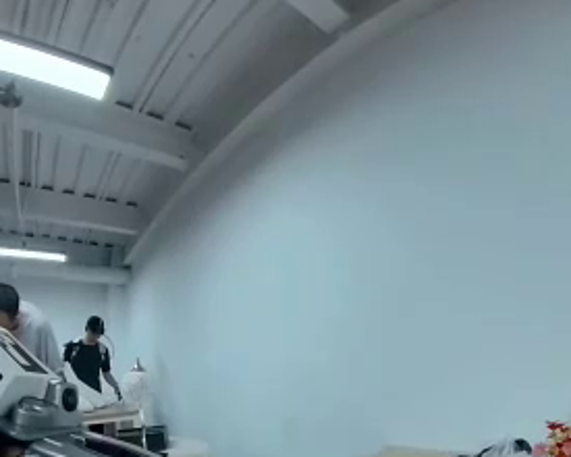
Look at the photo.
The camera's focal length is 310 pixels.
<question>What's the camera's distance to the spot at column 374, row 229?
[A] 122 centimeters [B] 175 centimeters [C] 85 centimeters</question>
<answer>A</answer>
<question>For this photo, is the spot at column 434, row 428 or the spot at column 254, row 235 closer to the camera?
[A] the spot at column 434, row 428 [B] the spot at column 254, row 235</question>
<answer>A</answer>
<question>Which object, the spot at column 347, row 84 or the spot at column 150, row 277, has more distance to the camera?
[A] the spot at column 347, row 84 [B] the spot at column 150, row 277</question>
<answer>B</answer>
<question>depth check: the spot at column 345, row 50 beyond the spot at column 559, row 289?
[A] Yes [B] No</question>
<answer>A</answer>
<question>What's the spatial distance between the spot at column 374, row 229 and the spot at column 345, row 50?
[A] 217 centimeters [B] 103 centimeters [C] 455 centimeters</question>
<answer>B</answer>
